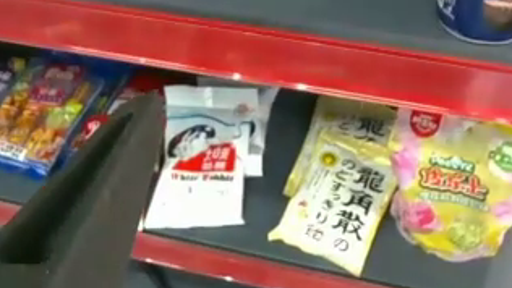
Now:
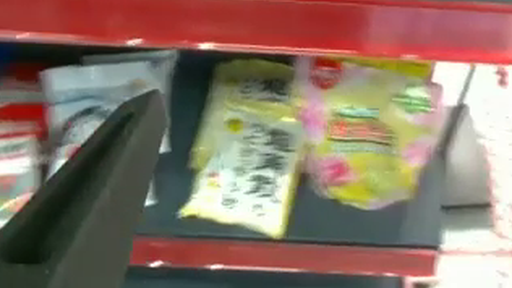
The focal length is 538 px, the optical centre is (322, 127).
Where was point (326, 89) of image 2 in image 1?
[424, 137]
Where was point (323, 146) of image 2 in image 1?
[412, 191]
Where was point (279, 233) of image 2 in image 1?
[358, 271]
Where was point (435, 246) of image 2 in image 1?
out of view
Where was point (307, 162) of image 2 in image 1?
[391, 204]
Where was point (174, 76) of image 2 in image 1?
[273, 104]
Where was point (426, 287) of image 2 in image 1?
out of view
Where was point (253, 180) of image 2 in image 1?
[340, 215]
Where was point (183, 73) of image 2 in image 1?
[286, 102]
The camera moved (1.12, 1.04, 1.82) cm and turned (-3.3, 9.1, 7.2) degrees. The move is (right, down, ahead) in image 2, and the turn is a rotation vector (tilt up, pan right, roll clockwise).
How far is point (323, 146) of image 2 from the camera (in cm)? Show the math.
Match in image 1: (412, 191)
Lens distortion: small
Corrected for the turn = (412, 191) rotated by (3.3, -9.1, -7.2) degrees = (331, 153)
Disparity in x = 331 - 323 = 8 px, too small to triangulate
Depth by eye ≈ 64.6 cm
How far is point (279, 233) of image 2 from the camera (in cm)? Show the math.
Match in image 1: (358, 271)
Lens distortion: small
Corrected for the turn = (358, 271) rotated by (3.3, -9.1, -7.2) degrees = (288, 238)
Disparity in x = 288 - 279 = 9 px, too small to triangulate
Depth by eye ≈ 67.8 cm
